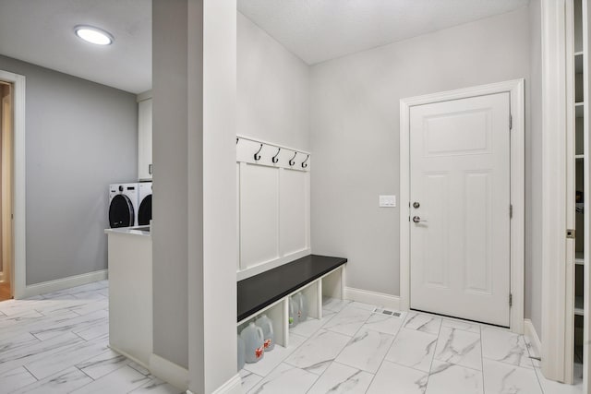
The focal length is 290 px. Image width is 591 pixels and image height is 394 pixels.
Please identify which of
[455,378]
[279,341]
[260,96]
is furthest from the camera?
[260,96]

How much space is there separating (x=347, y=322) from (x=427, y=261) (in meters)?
0.93

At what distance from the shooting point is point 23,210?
126 inches

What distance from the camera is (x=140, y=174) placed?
171 inches

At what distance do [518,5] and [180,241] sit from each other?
3.04 metres

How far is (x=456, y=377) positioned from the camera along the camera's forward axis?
175cm

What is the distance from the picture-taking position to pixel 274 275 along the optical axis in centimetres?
249

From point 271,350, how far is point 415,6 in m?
2.86

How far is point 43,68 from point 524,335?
5504 millimetres

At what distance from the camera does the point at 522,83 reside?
230cm

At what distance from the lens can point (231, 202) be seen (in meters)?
1.55

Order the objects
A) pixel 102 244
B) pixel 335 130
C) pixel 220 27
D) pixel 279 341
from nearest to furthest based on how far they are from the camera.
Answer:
pixel 220 27
pixel 279 341
pixel 335 130
pixel 102 244

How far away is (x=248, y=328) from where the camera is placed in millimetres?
1957

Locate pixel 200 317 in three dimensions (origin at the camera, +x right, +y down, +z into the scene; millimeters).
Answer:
(-458, 585, 1402)

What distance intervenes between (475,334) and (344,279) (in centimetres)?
121

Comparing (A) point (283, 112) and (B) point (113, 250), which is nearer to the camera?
(B) point (113, 250)

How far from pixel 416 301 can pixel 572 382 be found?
1.16m

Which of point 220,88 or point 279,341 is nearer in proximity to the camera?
point 220,88

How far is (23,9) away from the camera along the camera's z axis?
2328 mm

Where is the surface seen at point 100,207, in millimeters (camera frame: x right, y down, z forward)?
(-2644, 138, 3926)

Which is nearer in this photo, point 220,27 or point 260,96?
point 220,27

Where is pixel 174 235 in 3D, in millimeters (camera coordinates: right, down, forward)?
(-678, 217, 1619)

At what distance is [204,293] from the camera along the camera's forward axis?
4.58 feet
